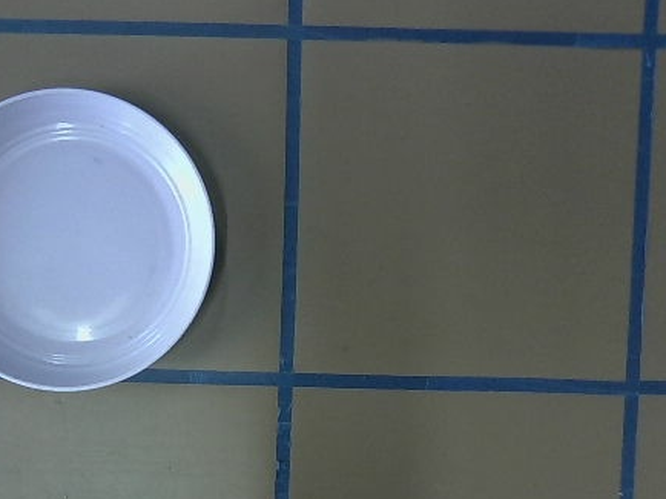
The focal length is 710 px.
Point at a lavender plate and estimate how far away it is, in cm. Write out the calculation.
Position in the image: (62, 240)
Edge pixels: (64, 88), (64, 390)
Apparent size = 390 − 88 = 302 px
Real size ≈ 19.8 cm
Distance from the camera = focal length × real size ÷ apparent size = 710 × 19.8 ÷ 302 = 46.5 cm
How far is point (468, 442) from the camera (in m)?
0.492
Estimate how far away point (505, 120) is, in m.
0.485
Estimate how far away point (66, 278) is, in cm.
49.0
